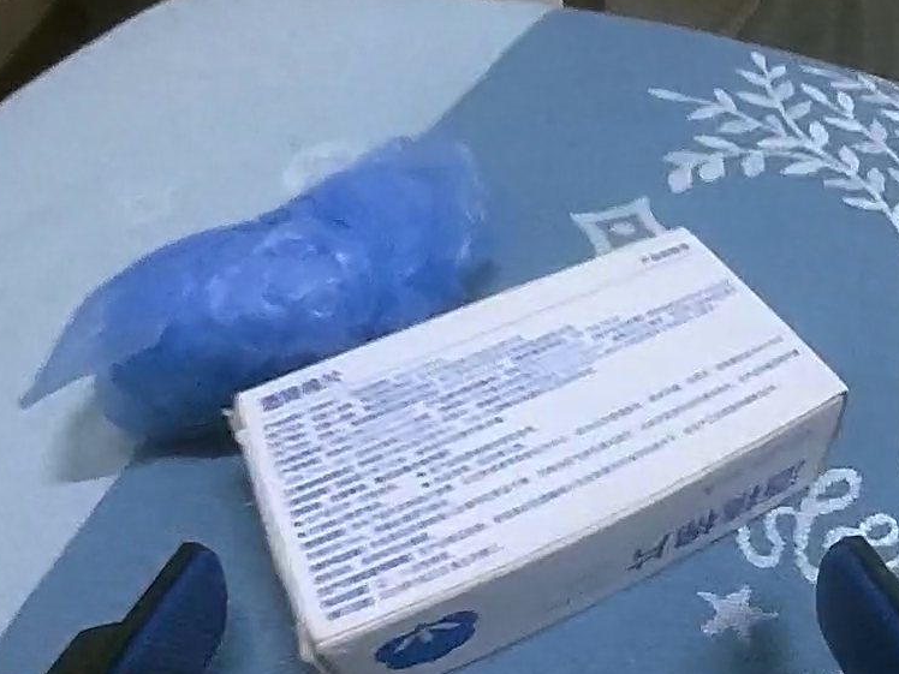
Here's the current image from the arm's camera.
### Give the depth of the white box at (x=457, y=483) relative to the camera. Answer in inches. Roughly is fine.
~5 inches

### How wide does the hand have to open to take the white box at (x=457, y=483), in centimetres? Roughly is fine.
~6 centimetres

